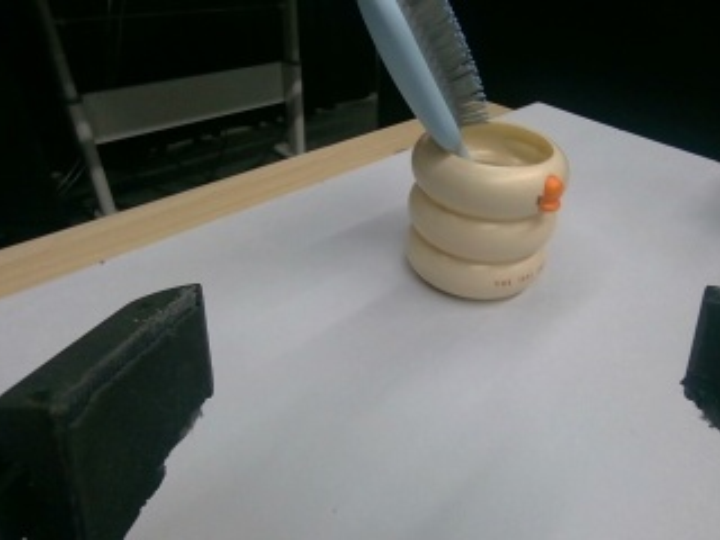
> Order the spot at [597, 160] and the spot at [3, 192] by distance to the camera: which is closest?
spot at [597, 160]
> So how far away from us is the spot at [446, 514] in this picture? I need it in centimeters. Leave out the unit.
21.8
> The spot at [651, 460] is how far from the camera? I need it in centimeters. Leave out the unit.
23.9
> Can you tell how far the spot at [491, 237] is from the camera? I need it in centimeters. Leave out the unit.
29.8
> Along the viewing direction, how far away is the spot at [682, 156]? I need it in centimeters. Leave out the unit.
55.6
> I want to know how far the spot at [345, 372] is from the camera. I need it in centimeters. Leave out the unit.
28.5
